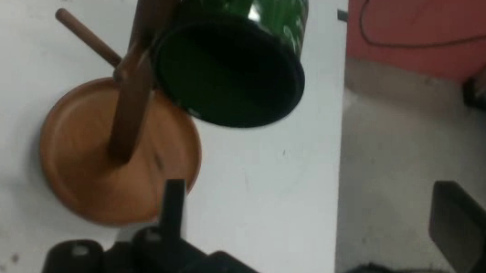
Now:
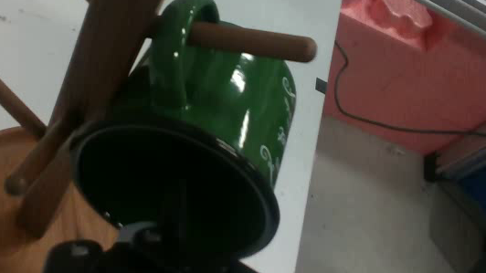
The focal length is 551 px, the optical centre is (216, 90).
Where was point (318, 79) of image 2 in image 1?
[339, 11]
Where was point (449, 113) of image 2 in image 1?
[478, 36]
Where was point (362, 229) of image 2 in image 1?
[410, 158]
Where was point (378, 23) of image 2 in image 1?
out of view
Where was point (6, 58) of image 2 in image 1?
hidden
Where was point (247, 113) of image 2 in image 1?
[271, 4]
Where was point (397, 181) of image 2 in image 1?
[438, 110]
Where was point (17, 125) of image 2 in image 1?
[93, 80]
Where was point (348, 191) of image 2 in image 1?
[391, 125]
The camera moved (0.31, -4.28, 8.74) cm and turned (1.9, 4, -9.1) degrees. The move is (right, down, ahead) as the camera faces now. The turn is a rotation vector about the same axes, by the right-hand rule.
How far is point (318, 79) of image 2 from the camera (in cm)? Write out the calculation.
In image 1: (339, 11)
Lens distortion: small
Without the rotation = (339, 11) rotated by (-1.9, -4, 9.1) degrees = (308, 47)
Disparity in y = 47 - 79 = -32 px
Pixels from centre = 47 - 90 = -43 px
Depth = (focal length × move down - pixels from centre × move ahead) / disparity = (551 × (-4.28) - (-43) × 8.74) / (-32) = (-2358.28 - (-375.82)) / (-32) = -1982.46 / (-32) = 62.0 cm
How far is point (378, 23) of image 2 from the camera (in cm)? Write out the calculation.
In image 1: out of view, so can't triangulate
Estimated depth ≈ 110.8 cm
